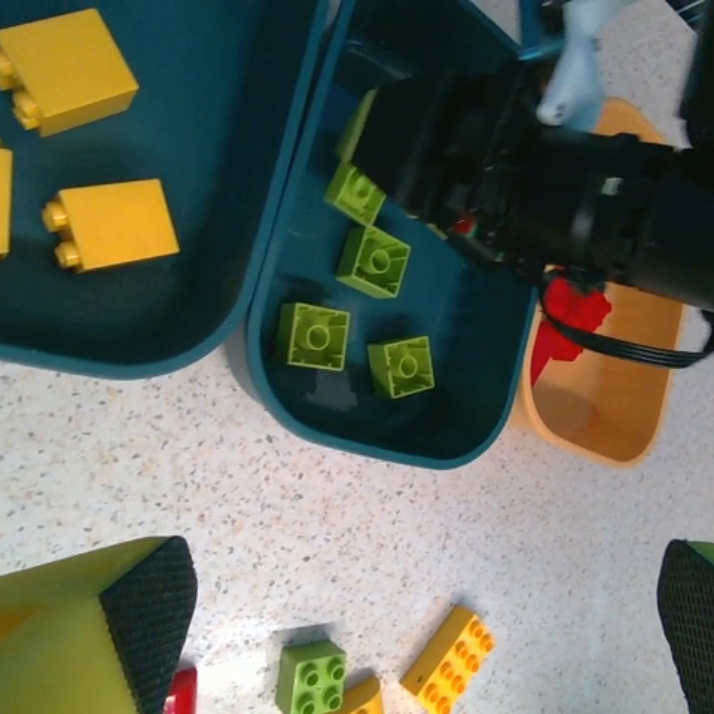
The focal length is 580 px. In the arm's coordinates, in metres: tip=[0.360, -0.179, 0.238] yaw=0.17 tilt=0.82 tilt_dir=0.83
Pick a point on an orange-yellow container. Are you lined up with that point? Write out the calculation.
Orange-yellow container: pixel (612, 402)
Spot straight below the gripper: (115, 426)
Gap right in the image ≈ 0.357 m
Gap up in the image ≈ -0.006 m (measured in the arm's xy plane; from this camera angle, the point appears above the landing spot)
Image right, in the arm's axes = (cos(yaw), sin(yaw)) = (cos(0.17), sin(0.17)) = (0.986, 0.169)
Image up, in the arm's axes = (-sin(yaw), cos(yaw)) = (-0.169, 0.986)
Move = gap right × image right + gap up × image up = 0.357 × (0.986, 0.169) + (-0.006) × (-0.169, 0.986) = (0.353, 0.054) m
Goal = tip + move = (0.360, -0.179) + (0.353, 0.054) = (0.713, -0.125) m
Distance to move = √(0.353² + 0.054²) = 0.357 m
Lined up (within 0.02 m)? 0.357 ≥ 0.02, so no
